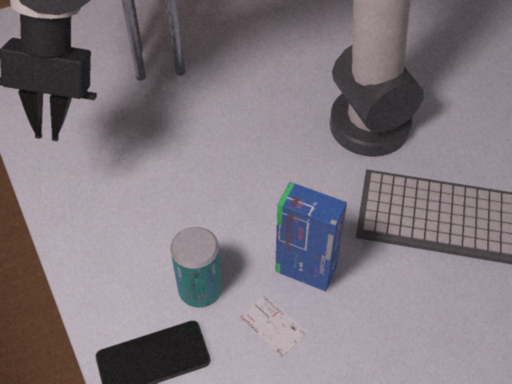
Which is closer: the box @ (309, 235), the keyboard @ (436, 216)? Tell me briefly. That would be the box.
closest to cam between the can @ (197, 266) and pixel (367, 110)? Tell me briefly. It looks like the can @ (197, 266) is nearer.
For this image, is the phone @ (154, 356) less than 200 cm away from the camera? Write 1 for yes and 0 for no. 1
